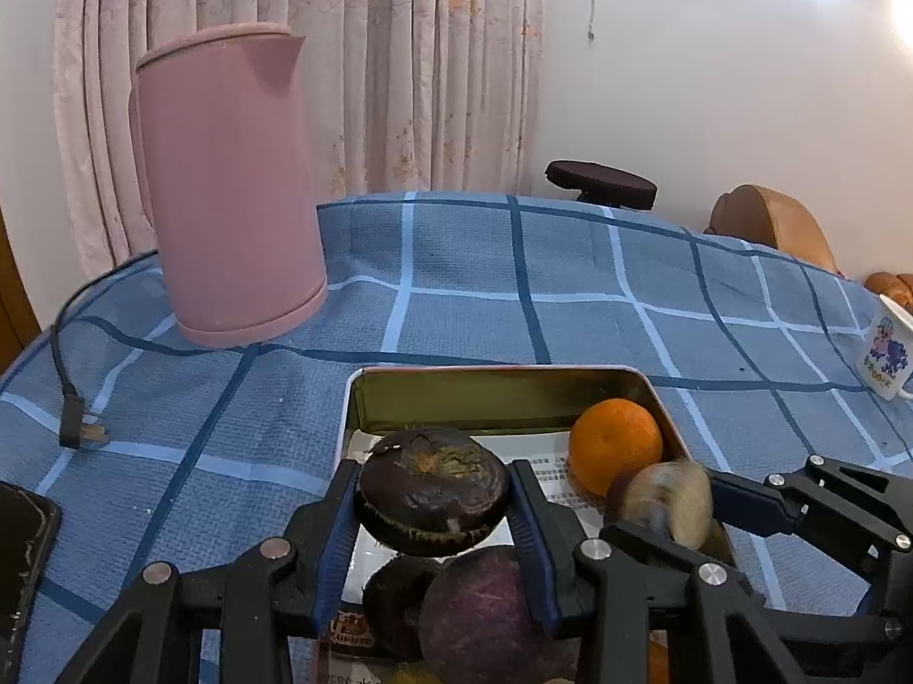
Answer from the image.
In terms of distance from the viewer, the tin @ <493, 384> is, compared with the purple fruit @ <487, 622>, farther.
In camera directions, the tin @ <493, 384> must be moved to the orange @ <616, 445> by 2.0 in to the right, 1.0 in down and 1.3 in back.
Vertical direction of the purple fruit @ <487, 622> from the orange @ <616, 445> in the frame: down
To place the dark round fruit @ <432, 498> at the orange @ <616, 445>, the robot would have to move it horizontally to the right in the image.
In image terms, the vertical direction the tin @ <493, 384> must move to reach the dark round fruit @ <432, 498> is down.
the dark round fruit @ <432, 498> is the destination; in depth from the camera, the orange @ <616, 445> goes closer
